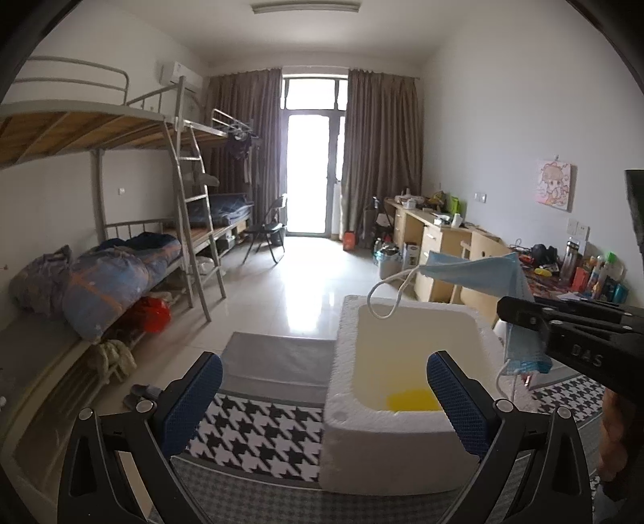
closer: pixel 303,392 or pixel 196,255:
pixel 303,392
pixel 177,264 or pixel 462,144 farther away:
pixel 462,144
pixel 443,119 depth estimate:
2.34 metres
pixel 362,267/pixel 444,292 closer to camera:
pixel 444,292
